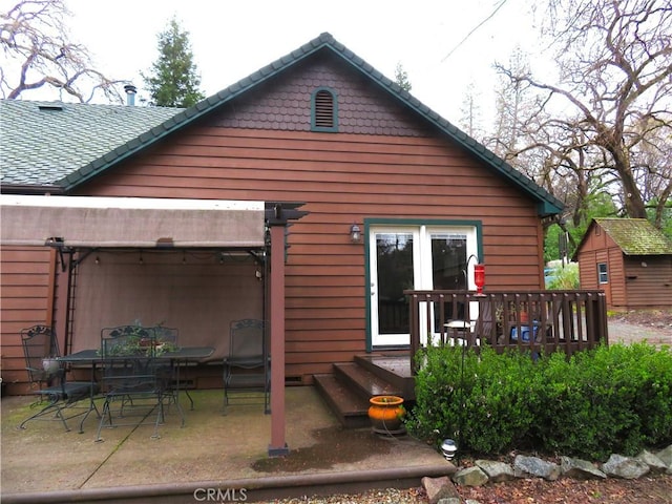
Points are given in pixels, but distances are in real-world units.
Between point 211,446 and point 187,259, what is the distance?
2.88 meters

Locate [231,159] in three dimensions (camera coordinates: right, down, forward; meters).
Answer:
(-1.43, -1.28, 6.05)

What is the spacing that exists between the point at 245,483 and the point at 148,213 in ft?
7.20

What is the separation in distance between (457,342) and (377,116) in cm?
366

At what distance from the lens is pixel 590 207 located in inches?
1007

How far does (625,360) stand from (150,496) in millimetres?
4032

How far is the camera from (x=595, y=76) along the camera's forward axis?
209 inches

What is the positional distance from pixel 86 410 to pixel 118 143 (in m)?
4.47

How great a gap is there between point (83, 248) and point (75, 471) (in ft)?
10.5

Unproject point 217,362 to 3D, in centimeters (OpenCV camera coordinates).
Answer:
(-155, 145, 577)

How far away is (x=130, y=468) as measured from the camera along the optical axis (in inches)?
127

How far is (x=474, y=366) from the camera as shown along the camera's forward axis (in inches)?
148

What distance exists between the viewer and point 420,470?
319 cm

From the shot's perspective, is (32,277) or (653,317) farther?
(653,317)

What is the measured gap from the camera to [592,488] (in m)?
3.32

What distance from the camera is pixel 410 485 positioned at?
3174 millimetres

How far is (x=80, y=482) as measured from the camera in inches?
119

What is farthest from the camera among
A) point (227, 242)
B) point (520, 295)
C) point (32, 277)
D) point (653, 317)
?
point (653, 317)

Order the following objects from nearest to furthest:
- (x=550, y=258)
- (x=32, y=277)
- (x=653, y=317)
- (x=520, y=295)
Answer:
(x=520, y=295), (x=32, y=277), (x=653, y=317), (x=550, y=258)

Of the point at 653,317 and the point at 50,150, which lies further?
the point at 653,317

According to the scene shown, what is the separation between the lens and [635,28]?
4.68 meters

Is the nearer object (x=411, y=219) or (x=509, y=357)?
(x=509, y=357)

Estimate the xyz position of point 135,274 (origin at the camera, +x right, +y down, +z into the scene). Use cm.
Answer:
(-264, 30, 580)
